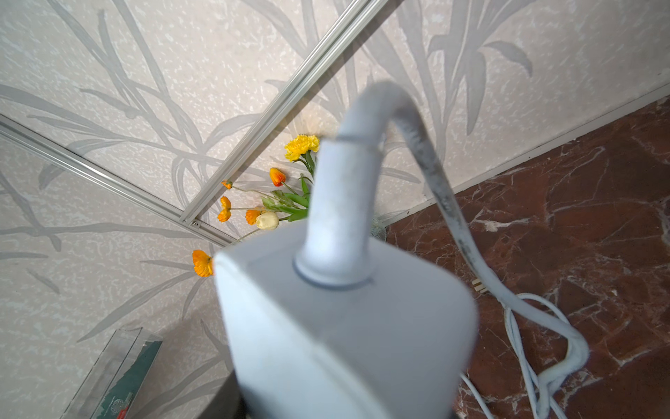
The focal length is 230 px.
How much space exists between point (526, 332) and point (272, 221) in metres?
0.44

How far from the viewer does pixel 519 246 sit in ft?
1.27

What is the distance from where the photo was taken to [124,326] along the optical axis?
0.56 m

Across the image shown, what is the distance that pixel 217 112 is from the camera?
1.588ft

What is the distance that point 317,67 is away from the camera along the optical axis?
0.37m

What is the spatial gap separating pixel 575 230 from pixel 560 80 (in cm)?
22.9

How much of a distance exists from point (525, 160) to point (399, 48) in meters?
0.32

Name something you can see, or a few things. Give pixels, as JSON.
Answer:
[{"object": "cord", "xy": [446, 202]}]

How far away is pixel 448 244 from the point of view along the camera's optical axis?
477 mm

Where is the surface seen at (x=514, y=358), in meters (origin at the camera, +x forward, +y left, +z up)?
(0.327, -0.262, -0.192)

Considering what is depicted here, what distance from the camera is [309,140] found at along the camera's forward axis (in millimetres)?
461

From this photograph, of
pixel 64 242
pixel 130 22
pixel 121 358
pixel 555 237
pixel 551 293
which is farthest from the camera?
pixel 64 242

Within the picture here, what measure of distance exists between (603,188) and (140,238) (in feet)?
3.20

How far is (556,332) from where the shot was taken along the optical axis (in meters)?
0.31

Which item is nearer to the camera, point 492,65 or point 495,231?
point 492,65

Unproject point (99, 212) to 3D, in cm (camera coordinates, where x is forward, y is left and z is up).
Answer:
(60.8, 59.0, -0.3)

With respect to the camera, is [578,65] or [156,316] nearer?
[578,65]

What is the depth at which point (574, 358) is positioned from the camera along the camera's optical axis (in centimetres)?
28.8
